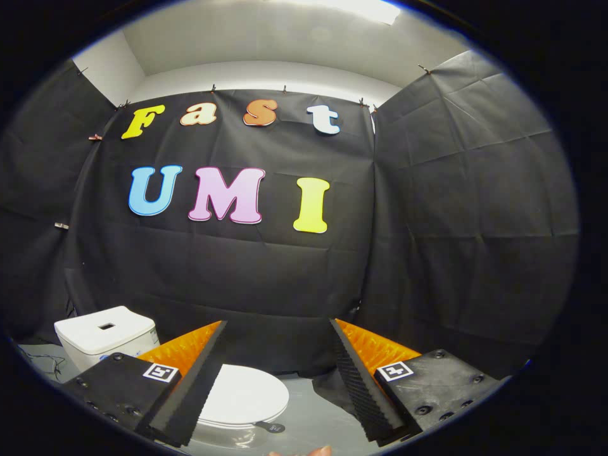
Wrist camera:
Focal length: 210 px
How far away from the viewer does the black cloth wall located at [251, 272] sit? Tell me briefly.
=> 35.0 in or so.
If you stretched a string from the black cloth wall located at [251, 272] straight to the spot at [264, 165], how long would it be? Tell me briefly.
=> It comes to 23.7 in.
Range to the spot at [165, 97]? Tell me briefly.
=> It's 37.1 in away.
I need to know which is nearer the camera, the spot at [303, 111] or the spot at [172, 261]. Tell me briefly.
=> The spot at [172, 261] is closer.
